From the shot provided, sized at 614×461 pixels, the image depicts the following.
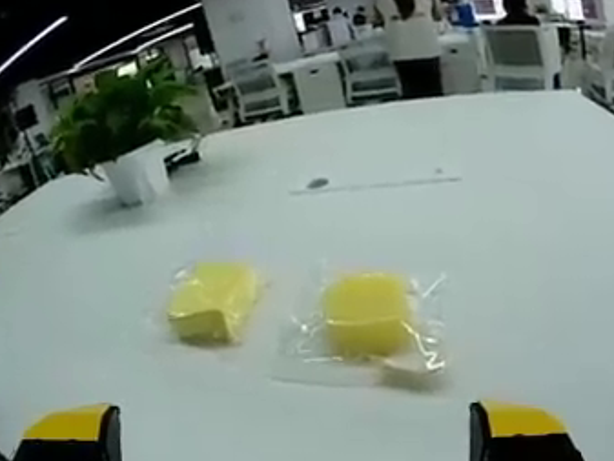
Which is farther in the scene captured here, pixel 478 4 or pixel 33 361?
pixel 478 4

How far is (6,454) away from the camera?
26.9 cm

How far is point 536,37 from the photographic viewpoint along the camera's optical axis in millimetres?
1928

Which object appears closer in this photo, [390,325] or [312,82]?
[390,325]

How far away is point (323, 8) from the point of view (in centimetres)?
574.9

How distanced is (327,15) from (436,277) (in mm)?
6399

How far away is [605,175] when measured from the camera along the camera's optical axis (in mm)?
471

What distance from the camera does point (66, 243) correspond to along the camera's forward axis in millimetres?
789

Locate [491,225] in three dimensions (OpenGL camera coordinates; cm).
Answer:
(23.2, 0.8, -44.5)

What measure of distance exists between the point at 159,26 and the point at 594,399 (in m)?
6.528

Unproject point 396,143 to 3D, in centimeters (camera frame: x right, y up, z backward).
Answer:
(19.0, 18.6, -78.9)

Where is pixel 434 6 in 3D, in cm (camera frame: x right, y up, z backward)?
(95.0, 165.2, -237.7)

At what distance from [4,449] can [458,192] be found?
0.687m

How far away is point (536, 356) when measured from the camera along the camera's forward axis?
0.871 ft

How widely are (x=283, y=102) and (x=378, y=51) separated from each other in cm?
97.2

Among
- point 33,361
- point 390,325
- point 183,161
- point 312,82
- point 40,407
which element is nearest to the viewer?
point 390,325

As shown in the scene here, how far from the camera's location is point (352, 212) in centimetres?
56.3

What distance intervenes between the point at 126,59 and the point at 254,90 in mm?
3375

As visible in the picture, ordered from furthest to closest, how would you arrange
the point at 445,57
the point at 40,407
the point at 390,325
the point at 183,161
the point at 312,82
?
the point at 312,82 > the point at 445,57 > the point at 183,161 > the point at 40,407 > the point at 390,325

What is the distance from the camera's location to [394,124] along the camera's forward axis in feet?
2.973

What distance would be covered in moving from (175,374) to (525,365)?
12.81 inches

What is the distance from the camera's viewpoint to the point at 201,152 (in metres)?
1.172

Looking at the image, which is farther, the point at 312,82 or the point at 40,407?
the point at 312,82
